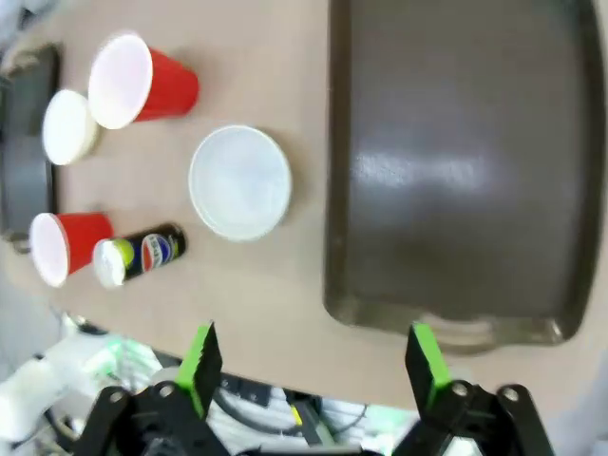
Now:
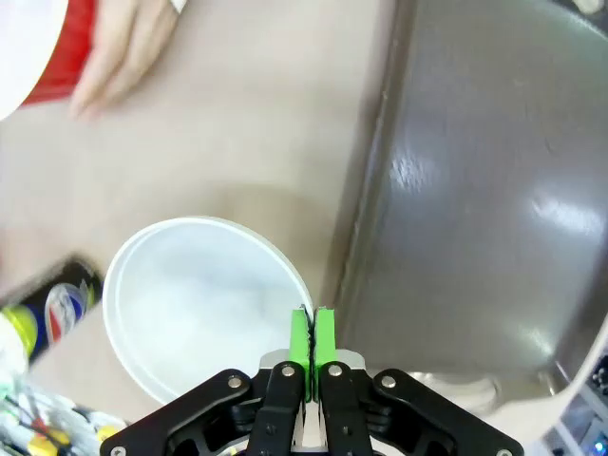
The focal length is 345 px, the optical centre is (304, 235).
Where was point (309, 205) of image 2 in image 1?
[308, 173]
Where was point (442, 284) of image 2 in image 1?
[415, 224]
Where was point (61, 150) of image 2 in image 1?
[157, 157]
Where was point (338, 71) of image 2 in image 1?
[314, 84]
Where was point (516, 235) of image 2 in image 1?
[474, 179]
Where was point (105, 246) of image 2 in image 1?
[187, 216]
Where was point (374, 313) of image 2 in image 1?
[366, 250]
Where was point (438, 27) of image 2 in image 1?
[375, 38]
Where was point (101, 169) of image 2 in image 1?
[183, 166]
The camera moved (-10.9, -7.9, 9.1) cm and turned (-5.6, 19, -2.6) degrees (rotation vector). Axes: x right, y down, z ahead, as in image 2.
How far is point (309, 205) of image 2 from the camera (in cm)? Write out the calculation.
Same point in image 1: (308, 173)
Lens distortion: small
With the camera's turn undone = (308, 173) rotated by (5.6, -19, 2.6) degrees = (192, 130)
Disparity in x = 192 − 309 = -117 px
Pixels from centre = 192 − 304 = -112 px
Depth = (focal length × move right − pixels from centre × move ahead) / disparity = (345 × (-10.9) − (-112) × 9.1) / (-117) = (-3760.5 − (-1019.2)) / (-117) = -2741.3 / (-117) = 23.4 cm
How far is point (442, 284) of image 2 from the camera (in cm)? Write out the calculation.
Same point in image 1: (415, 224)
Lens distortion: too large to triangulate
Depth ≈ 25.1 cm
